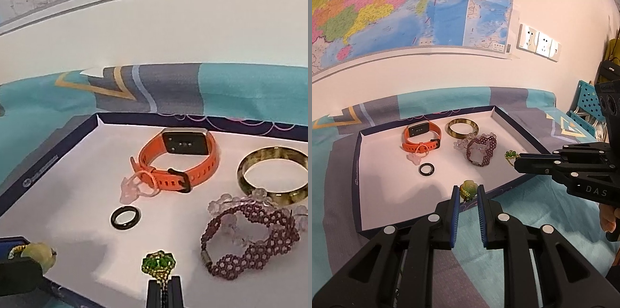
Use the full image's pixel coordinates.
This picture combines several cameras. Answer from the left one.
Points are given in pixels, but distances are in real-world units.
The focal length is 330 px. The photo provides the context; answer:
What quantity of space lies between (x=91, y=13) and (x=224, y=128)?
25.6cm

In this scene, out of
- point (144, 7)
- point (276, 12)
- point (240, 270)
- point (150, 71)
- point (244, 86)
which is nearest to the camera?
point (240, 270)

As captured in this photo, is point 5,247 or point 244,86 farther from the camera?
point 244,86

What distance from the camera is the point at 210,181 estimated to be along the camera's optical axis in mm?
253

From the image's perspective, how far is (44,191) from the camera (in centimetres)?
29.1

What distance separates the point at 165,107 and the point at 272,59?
0.478 ft

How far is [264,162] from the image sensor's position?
25.8 cm

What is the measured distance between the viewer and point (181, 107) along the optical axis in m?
0.391

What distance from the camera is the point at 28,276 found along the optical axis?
13.7 centimetres

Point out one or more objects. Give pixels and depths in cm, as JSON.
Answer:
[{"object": "green pendant", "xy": [157, 263], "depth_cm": 12.3}, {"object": "watch", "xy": [177, 159], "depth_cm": 29.0}]

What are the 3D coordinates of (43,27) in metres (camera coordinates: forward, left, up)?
(0.465, 0.170, 0.203)

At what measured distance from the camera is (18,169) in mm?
358

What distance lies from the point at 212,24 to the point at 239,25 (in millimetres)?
31

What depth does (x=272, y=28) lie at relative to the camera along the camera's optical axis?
302 millimetres

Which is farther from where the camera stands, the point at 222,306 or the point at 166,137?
the point at 166,137

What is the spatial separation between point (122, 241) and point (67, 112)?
0.314 metres

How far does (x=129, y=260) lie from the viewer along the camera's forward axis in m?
0.208

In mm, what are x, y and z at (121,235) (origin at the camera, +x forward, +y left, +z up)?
(229, 24, -58)
